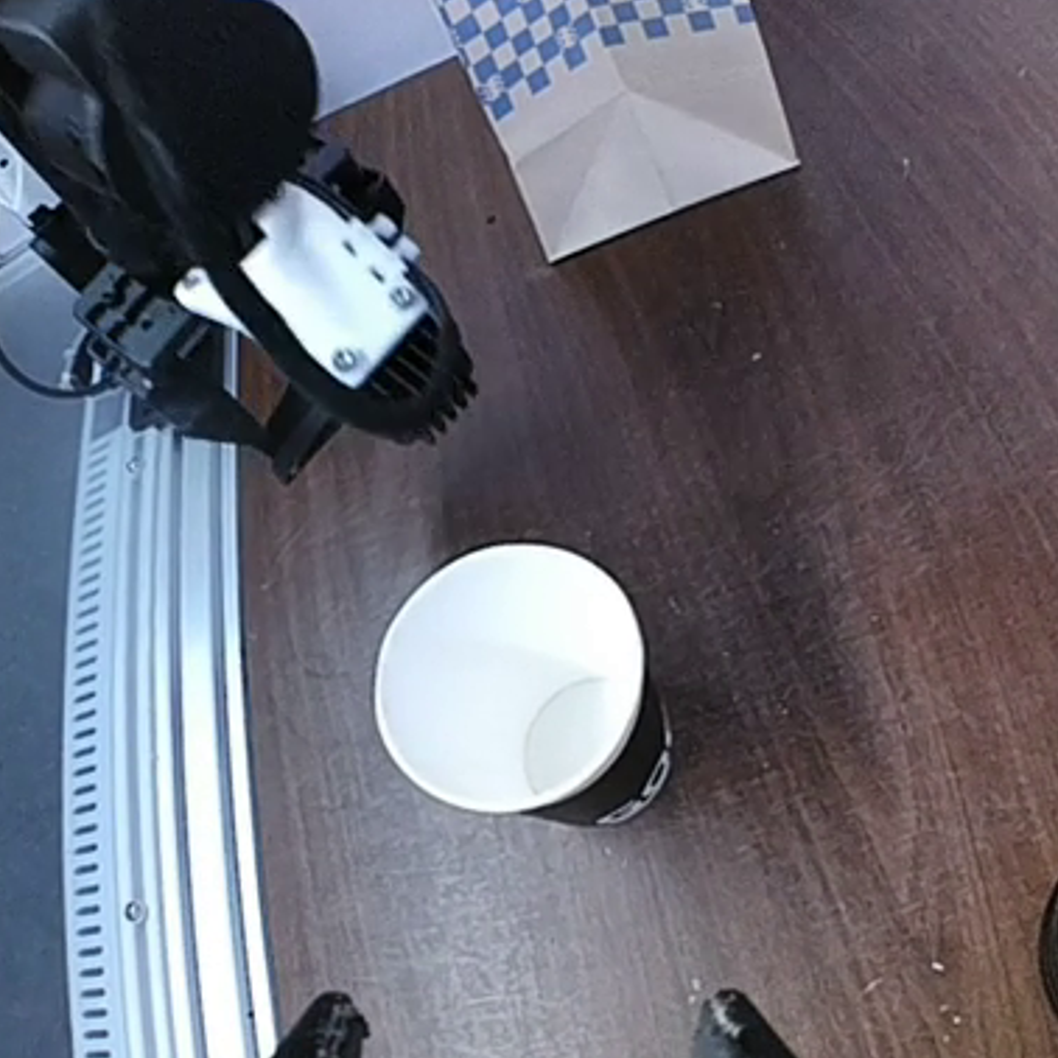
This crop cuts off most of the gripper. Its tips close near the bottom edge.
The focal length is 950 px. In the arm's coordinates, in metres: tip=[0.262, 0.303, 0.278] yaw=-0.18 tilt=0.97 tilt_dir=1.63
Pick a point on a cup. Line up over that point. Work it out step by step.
Cup: at (513, 692)
Where the gripper would land: (768, 1017)
Offset right in the picture: about -0.072 m
Offset up in the picture: about 0.117 m
Picture right, in the arm's axes = (cos(yaw), sin(yaw)) = (cos(-0.18), sin(-0.18)) = (0.984, -0.179)
Picture up, in the arm's axes = (-sin(yaw), cos(yaw)) = (0.179, 0.984)
Move = offset right * picture right + offset up * picture up = -0.072 * (0.984, -0.179) + 0.117 * (0.179, 0.984) = (-0.050, 0.128) m
Goal = tip + move = (0.262, 0.303) + (-0.050, 0.128) = (0.212, 0.431) m
Distance to move = sqrt((-0.050)^2 + 0.128^2) = 0.137 m
Lined up before the move (within 0.02 m)? 0.137 >= 0.02, so no
